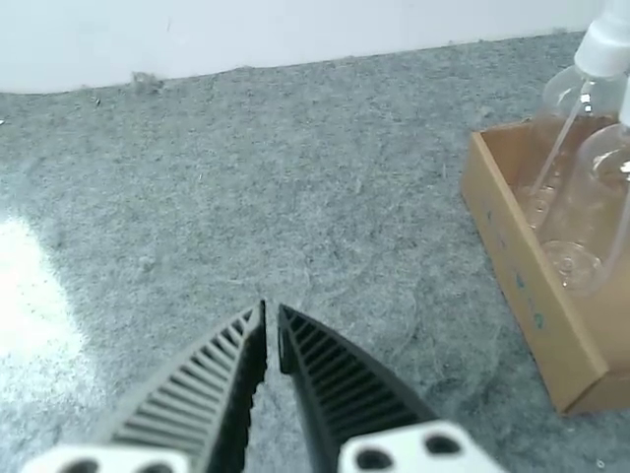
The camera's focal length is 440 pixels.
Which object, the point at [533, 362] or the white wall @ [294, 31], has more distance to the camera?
white wall @ [294, 31]

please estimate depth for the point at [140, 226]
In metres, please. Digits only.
0.356

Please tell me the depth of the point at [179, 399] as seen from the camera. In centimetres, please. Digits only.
9.0

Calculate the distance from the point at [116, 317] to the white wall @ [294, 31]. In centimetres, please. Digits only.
34.5

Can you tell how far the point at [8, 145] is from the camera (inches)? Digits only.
17.6

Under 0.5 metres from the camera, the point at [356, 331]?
yes

